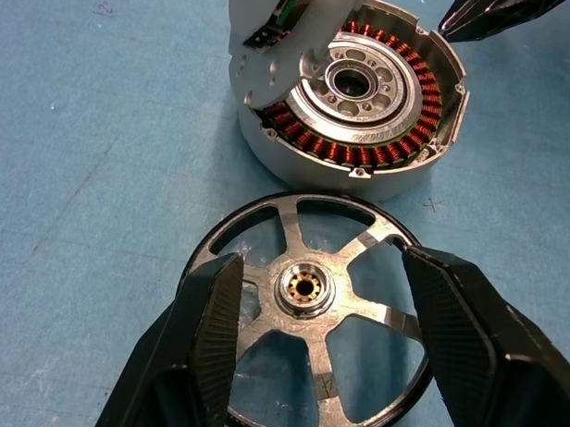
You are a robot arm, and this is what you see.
Check whether the distance from the camera to the spoked rotor @ (311, 308) exceeds 50 millimetres. Answer yes or no. Answer: Yes
Is the motor housing @ (358, 91) at less than 70 millimetres from the camera? Answer yes or no. Answer: No
How far into the scene is point (263, 151), counting from the camera? Reply in plain English. Answer: Looking through the camera, point (263, 151) is about 135 millimetres away.
Going by depth from the camera, is point (273, 172) the nearer one relative to point (267, 413)? Answer yes or no. Answer: No
Depth comparison between point (165, 41) and point (250, 226): which is farther? Reply in plain English. Answer: Ranking point (165, 41) and point (250, 226) by depth, the farther comes out as point (165, 41).
Need depth of point (136, 326) from the camera. Reply in plain English. Answer: The depth of point (136, 326) is 120 millimetres.
need distance the motor housing @ (358, 91) to point (267, 413)
Reply in plain English. Answer: The distance separating the motor housing @ (358, 91) and point (267, 413) is roughly 124 millimetres.
Please report the distance between the lens and point (380, 187). Reply in plain English. Answer: The z-distance from the camera to point (380, 187) is 128 millimetres.
